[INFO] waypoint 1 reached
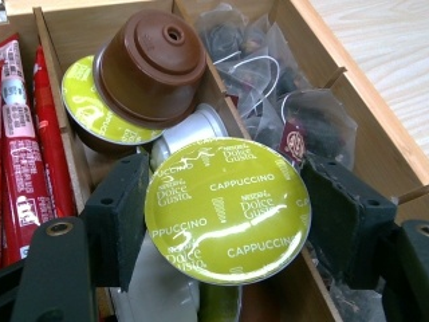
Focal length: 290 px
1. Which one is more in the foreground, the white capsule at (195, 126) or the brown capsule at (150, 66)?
brown capsule
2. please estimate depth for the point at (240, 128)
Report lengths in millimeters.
128
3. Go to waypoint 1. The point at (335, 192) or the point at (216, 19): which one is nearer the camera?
point at (335, 192)
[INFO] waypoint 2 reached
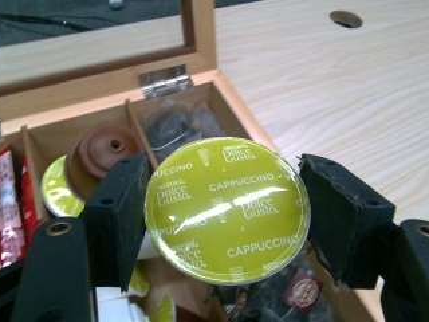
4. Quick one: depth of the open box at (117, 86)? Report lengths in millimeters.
210
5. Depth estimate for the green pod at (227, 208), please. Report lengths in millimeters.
87
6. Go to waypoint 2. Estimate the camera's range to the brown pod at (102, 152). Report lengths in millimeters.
162
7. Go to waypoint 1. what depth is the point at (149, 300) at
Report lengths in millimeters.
111
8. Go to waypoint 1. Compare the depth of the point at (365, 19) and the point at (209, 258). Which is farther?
point at (365, 19)
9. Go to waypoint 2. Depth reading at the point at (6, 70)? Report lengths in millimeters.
315
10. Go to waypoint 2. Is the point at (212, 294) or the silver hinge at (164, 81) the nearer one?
point at (212, 294)
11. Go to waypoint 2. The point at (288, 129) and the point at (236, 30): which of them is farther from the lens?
point at (236, 30)
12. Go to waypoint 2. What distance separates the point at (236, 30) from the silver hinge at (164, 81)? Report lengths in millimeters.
231
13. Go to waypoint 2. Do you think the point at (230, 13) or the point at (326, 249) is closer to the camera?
point at (326, 249)
